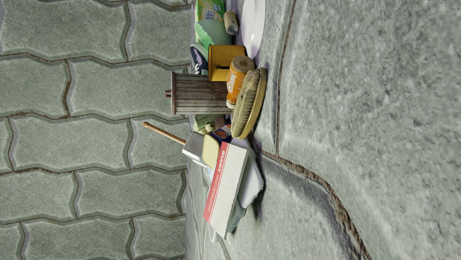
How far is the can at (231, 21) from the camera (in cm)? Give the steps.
Edges: (228, 10), (233, 35)
Physical size ≈ 7.5 cm
Size in pixels = sqrt((233 - 228)^2 + (35 - 10)^2) = 25 px
Focal length ≈ 330 px
Distance = focal length * physical size / size in pixels = 330 * 7.5 / 25 = 99.0 cm
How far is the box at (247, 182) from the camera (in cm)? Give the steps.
Edges: (208, 168), (246, 208)
Physical size ≈ 13.6 cm
Size in pixels = sqrt((246 - 208)^2 + (208 - 168)^2) = 55 px
Distance = focal length * physical size / size in pixels = 330 * 13.6 / 55 = 81.6 cm
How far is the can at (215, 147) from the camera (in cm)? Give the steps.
Edges: (229, 122), (205, 164)
Physical size ≈ 13.6 cm
Size in pixels = sqrt((229 - 205)^2 + (164 - 122)^2) = 48 px
Distance = focal length * physical size / size in pixels = 330 * 13.6 / 48 = 93.5 cm
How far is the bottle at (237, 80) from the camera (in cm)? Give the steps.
Edges: (252, 59), (227, 106)
Physical size ≈ 13.7 cm
Size in pixels = sqrt((252 - 227)^2 + (106 - 59)^2) = 53 px
Distance = focal length * physical size / size in pixels = 330 * 13.7 / 53 = 85.3 cm
